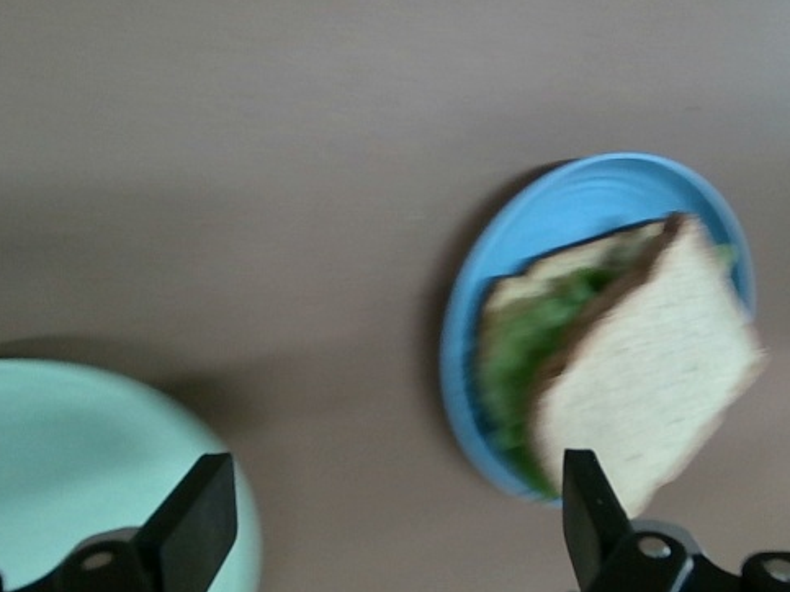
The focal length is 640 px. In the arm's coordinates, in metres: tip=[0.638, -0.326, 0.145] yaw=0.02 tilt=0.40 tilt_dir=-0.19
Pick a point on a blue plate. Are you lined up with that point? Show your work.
Blue plate: pixel (597, 193)
Where the gripper would land: (298, 317)
Gap right in the image ≈ 0.165 m
Gap up in the image ≈ 0.049 m
Image right, in the arm's axes = (cos(yaw), sin(yaw)) = (cos(0.02), sin(0.02)) = (1.000, 0.020)
Image up, in the arm's axes = (-sin(yaw), cos(yaw)) = (-0.020, 1.000)
Move = gap right × image right + gap up × image up = 0.165 × (1.000, 0.020) + 0.049 × (-0.020, 1.000) = (0.164, 0.052) m
New position = tip + move = (0.638, -0.326) + (0.164, 0.052) = (0.802, -0.274) m
Length of the move = √(0.164² + 0.052²) = 0.172 m
Lined up (within 0.02 m)? 0.172 ≥ 0.02, so no
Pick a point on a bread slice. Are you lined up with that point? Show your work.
Bread slice: pixel (645, 376)
Where the gripper would land: (298, 317)
Gap right in the image ≈ 0.163 m
Gap up in the image ≈ -0.040 m
Image right, in the arm's axes = (cos(yaw), sin(yaw)) = (cos(0.02), sin(0.02)) = (1.000, 0.020)
Image up, in the arm's axes = (-sin(yaw), cos(yaw)) = (-0.020, 1.000)
Move = gap right × image right + gap up × image up = 0.163 × (1.000, 0.020) + (-0.040) × (-0.020, 1.000) = (0.164, -0.037) m
New position = tip + move = (0.638, -0.326) + (0.164, -0.037) = (0.802, -0.363) m
Length of the move = √(0.164² + (-0.037)²) = 0.168 m
Lined up (within 0.02 m)? 0.168 ≥ 0.02, so no
